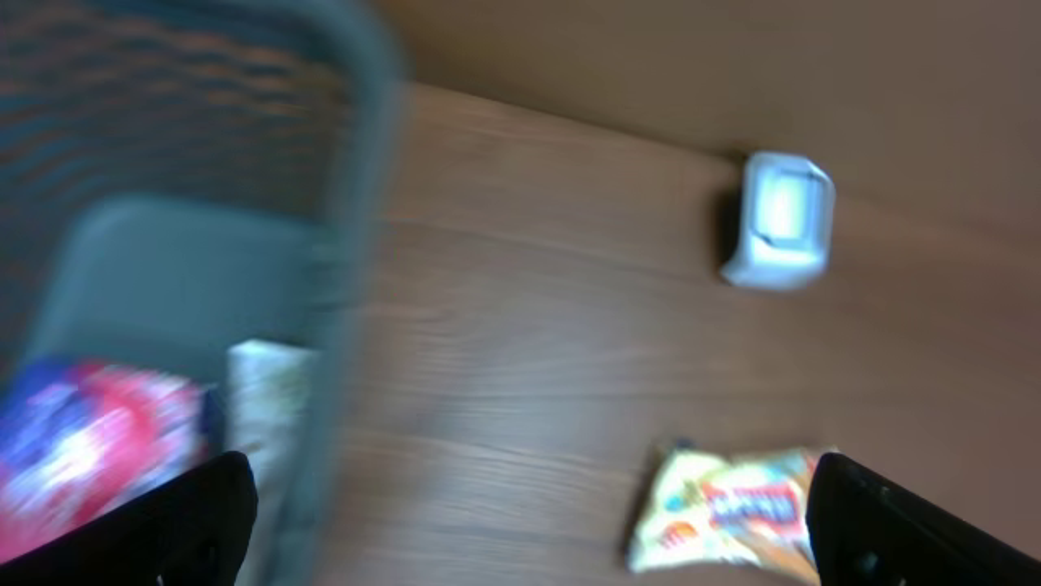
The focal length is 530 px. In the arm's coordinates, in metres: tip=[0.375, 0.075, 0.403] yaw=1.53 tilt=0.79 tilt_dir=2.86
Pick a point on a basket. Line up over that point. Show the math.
Basket: at (200, 113)
Going straight down, the gripper lands at: (412, 462)
Error right in the picture ~ -0.162 m
Error up in the picture ~ 0.221 m
Picture right, in the arm's axes = (cos(yaw), sin(yaw)) = (cos(1.53), sin(1.53)) = (0.041, 0.999)
Picture up, in the arm's axes = (-sin(yaw), cos(yaw)) = (-0.999, 0.041)
Move = error right * picture right + error up * picture up = -0.162 * (0.041, 0.999) + 0.221 * (-0.999, 0.041) = (-0.227, -0.153) m
Goal = tip + move = (0.375, 0.075) + (-0.227, -0.153) = (0.148, -0.078) m
Length of the move = sqrt((-0.227)**2 + (-0.153)**2) = 0.274 m
Lined up before moving (within 0.02 m)? 0.274 >= 0.02, so no
